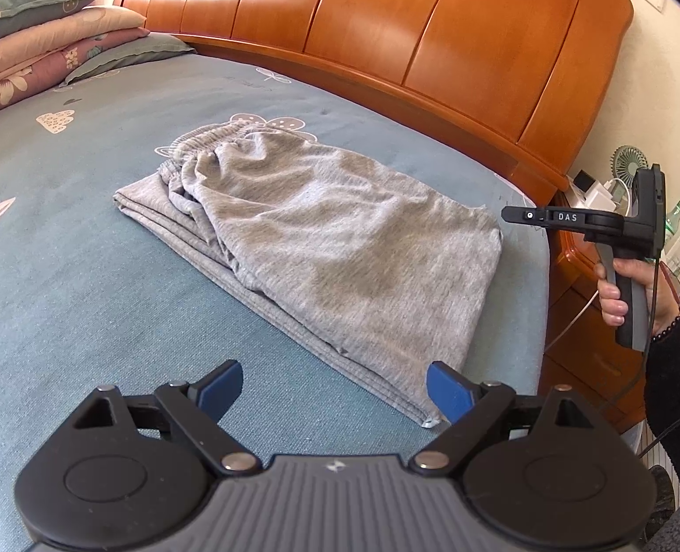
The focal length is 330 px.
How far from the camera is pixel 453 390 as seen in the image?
112 millimetres

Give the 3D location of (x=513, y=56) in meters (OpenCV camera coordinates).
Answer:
(0.322, -0.411, 0.445)

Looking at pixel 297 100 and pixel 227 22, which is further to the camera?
pixel 227 22

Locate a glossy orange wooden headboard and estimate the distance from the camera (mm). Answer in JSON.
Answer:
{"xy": [427, 48], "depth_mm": 516}

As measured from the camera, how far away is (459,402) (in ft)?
0.349

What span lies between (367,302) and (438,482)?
0.174 metres

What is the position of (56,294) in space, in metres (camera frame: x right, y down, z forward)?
(-0.208, 0.011, 0.174)

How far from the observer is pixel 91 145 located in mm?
309

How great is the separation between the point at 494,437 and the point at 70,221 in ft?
1.106

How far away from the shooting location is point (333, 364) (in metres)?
0.207

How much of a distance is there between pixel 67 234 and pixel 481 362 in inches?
14.56

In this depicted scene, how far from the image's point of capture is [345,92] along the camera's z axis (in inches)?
24.95

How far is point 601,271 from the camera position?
25.5cm

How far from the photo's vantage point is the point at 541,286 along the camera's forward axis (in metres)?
0.349

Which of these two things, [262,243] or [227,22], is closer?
[262,243]

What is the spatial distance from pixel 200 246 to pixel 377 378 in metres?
0.159

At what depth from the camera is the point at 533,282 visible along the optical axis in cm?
35.0

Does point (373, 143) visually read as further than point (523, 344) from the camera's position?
Yes

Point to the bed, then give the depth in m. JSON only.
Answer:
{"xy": [97, 264], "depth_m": 0.203}
